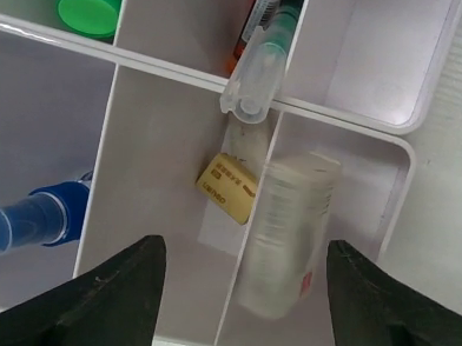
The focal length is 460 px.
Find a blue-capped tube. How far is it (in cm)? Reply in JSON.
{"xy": [21, 226], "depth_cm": 14.9}
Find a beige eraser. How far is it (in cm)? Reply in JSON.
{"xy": [224, 188], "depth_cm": 23.6}
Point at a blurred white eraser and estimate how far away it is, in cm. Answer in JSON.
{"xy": [289, 235], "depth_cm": 16.9}
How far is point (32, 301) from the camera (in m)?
0.09
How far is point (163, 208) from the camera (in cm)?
20.9
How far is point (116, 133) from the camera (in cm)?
15.6
